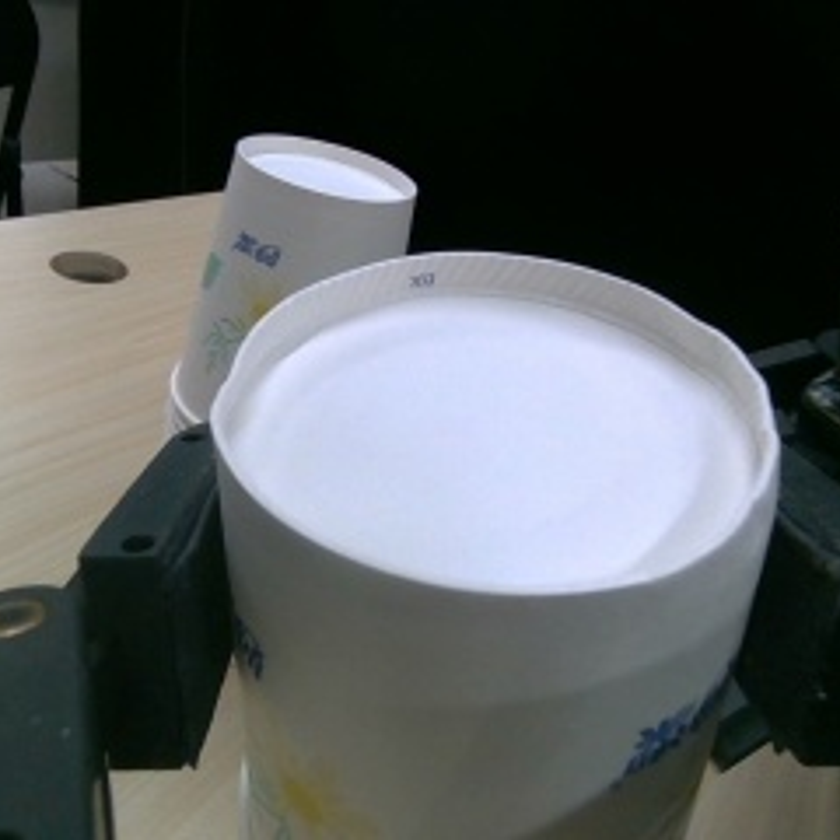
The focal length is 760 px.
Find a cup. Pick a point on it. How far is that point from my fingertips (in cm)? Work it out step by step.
Where the fingertips would meet: pixel (457, 470), depth ≈ 11.4 cm
Cup: pixel (498, 435), depth ≈ 7.9 cm
Forward = object depth − fingertip depth = 7.9 − 11.4 = -3.5 cm
Right of the fingertips ≈ 0.1 cm
Down from the fingertips ≈ -0.6 cm
Distance = √(forward² + right² + down²) = √((-3.5)² + 0.1² + (-0.6)²) = 3.6 cm
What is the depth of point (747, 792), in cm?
30.2
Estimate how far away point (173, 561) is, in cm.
7.2
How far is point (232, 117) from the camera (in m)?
1.41
